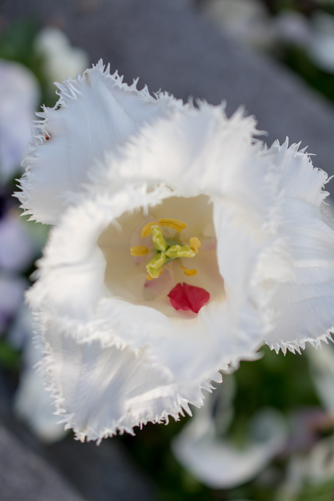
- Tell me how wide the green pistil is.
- Close to 13 mm.
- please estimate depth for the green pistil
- It's 204 mm away.
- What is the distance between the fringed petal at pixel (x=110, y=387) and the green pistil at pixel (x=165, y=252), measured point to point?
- Roughly 44 mm in a straight line.
